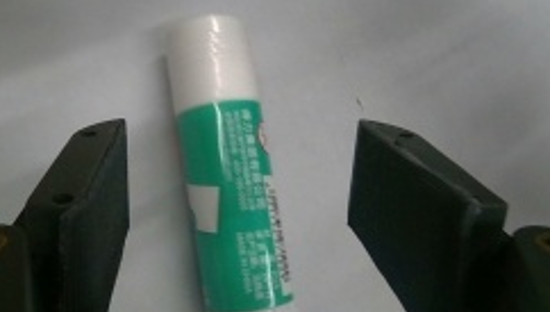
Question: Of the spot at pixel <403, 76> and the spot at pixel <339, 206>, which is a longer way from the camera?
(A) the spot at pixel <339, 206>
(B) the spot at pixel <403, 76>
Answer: (B)

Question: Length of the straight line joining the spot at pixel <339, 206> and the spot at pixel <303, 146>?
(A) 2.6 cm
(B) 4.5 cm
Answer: (A)

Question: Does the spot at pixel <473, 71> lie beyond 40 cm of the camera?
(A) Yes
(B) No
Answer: (B)

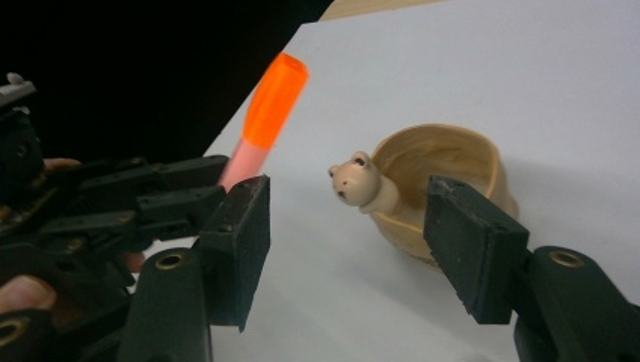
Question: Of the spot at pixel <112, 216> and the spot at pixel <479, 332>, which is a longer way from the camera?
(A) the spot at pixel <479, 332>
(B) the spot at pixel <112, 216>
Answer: (A)

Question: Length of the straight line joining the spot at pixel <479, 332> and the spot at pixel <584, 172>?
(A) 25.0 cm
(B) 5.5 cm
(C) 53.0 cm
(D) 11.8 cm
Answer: (D)

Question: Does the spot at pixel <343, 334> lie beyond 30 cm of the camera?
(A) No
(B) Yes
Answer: (A)

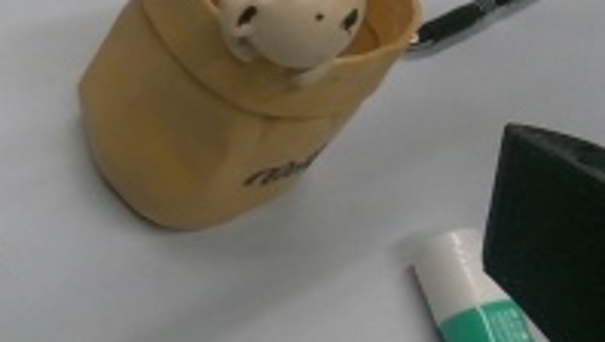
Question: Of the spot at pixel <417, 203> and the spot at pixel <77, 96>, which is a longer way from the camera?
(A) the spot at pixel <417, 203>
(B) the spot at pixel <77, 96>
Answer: (A)

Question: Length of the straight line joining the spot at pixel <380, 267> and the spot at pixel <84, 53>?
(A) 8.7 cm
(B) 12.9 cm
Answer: (B)

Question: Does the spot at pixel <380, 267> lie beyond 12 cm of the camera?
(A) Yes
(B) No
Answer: (A)

